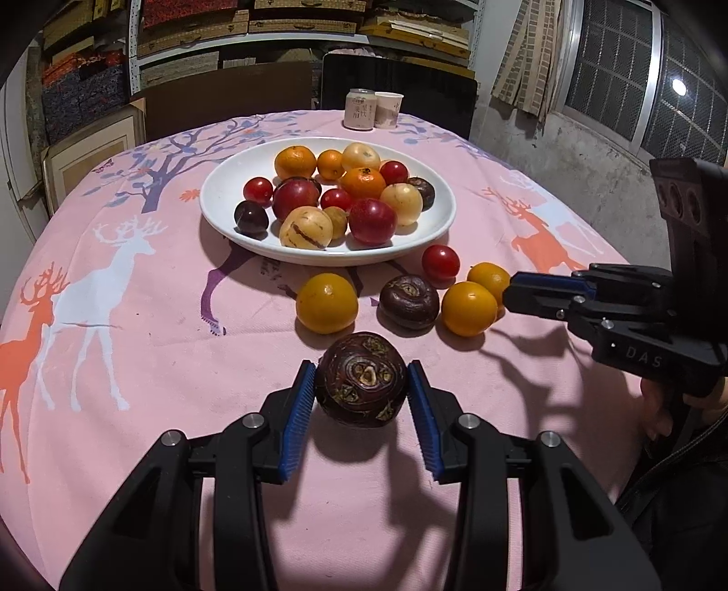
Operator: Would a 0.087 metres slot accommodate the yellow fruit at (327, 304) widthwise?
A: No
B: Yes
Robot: B
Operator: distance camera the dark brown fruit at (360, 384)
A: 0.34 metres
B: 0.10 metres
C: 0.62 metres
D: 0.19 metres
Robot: B
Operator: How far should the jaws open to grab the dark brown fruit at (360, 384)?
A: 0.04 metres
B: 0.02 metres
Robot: A
